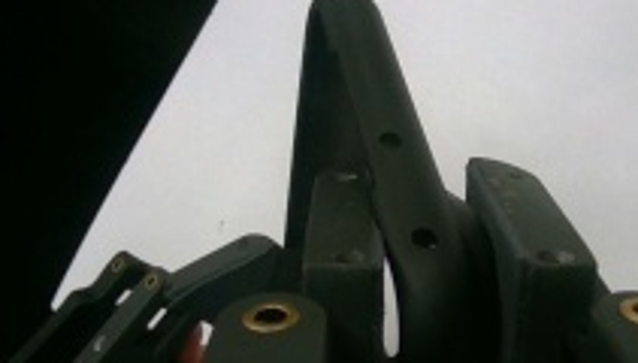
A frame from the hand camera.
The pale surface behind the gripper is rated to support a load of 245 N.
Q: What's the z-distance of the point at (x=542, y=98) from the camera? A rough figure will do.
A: 0.26 m.
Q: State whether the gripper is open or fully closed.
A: The gripper is at least partly open, as its two finger pads are apart with a dark piece between them.
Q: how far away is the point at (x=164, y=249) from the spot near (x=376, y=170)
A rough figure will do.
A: 0.35 m.
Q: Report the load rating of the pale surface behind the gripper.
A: The pale surface is rated to support a load of 245 N.
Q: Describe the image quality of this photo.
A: The photo is low in resolution and a little soft, with dark foreground parts against a bright pale background.
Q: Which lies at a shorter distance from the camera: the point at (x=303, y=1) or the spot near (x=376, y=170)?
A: The spot near (x=376, y=170).
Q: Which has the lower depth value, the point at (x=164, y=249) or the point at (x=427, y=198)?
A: The point at (x=427, y=198).
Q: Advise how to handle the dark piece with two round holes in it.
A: Hold it gently by its sides and avoid squeezing hard enough to bend it.
